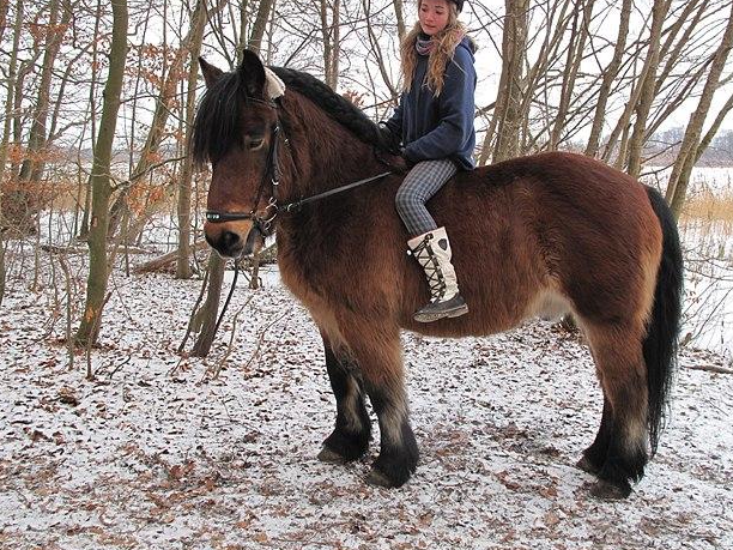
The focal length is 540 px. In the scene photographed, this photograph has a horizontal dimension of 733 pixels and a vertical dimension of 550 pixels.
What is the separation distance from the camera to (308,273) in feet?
10.5

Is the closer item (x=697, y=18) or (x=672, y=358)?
(x=672, y=358)

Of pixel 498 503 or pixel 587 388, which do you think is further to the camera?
pixel 587 388

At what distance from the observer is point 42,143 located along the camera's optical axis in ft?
33.6

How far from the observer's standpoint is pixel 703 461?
12.1 ft

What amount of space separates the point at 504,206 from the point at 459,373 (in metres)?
2.49

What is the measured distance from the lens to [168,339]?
573cm

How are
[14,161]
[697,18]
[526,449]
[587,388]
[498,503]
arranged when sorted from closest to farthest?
1. [498,503]
2. [526,449]
3. [587,388]
4. [697,18]
5. [14,161]

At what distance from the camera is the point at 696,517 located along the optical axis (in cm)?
307

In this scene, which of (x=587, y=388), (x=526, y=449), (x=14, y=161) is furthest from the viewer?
(x=14, y=161)

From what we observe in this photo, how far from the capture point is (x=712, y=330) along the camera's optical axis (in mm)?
7290

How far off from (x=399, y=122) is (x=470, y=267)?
4.19ft

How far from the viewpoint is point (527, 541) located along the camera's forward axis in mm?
2820

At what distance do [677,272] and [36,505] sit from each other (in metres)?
3.87

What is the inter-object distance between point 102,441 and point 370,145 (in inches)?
101

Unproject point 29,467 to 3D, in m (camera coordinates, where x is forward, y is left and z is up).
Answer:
(3.31, 1.95, -1.11)

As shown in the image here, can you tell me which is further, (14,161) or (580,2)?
(14,161)

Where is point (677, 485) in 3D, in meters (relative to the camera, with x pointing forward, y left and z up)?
(3.37, -1.95, -1.32)

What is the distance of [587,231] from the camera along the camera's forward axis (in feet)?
10.2

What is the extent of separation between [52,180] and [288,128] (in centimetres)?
614

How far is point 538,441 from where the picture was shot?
3943mm

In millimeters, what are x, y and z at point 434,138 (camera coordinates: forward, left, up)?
(3178, -403, 810)

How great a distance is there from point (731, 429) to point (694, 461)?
2.62 ft
